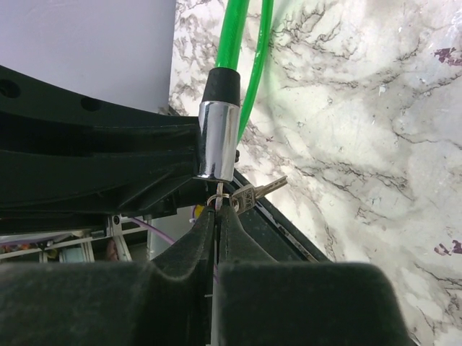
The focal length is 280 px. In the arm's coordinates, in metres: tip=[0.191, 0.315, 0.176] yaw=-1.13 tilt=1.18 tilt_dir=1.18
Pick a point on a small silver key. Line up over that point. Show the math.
Small silver key: pixel (244, 197)
Where the gripper would land: (393, 183)
Offset right in the image ≈ -0.001 m
Offset up in the image ≈ 0.006 m (measured parallel to the ground, though from here the point appears below the landing spot)
Image right, in the arm's axes = (cos(yaw), sin(yaw)) = (cos(-1.13), sin(-1.13)) = (0.427, -0.904)
Image up, in the arm's axes = (-sin(yaw), cos(yaw)) = (0.904, 0.427)
Move = offset right × image right + offset up × image up = -0.001 × (0.427, -0.904) + 0.006 × (0.904, 0.427) = (0.005, 0.003) m
Target = tip + move = (0.191, 0.315) + (0.005, 0.003) = (0.196, 0.318) m
Length of the move = √(0.005² + 0.003²) = 0.006 m
Lined up to begin with (within 0.02 m)? 0.006 < 0.02, so yes
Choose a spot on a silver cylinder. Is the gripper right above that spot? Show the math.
Silver cylinder: pixel (219, 117)
Where the gripper would land: (393, 183)
Offset right in the image ≈ 0.003 m
Offset up in the image ≈ 0.048 m
Image right, in the arm's axes = (cos(yaw), sin(yaw)) = (cos(-1.13), sin(-1.13)) = (0.427, -0.904)
Image up, in the arm's axes = (-sin(yaw), cos(yaw)) = (0.904, 0.427)
Move = offset right × image right + offset up × image up = 0.003 × (0.427, -0.904) + 0.048 × (0.904, 0.427) = (0.045, 0.018) m
Target = tip + move = (0.191, 0.315) + (0.045, 0.018) = (0.236, 0.333) m
Length of the move = √(0.045² + 0.018²) = 0.048 m
Lined up (within 0.02 m)? 0.048 ≥ 0.02, so no
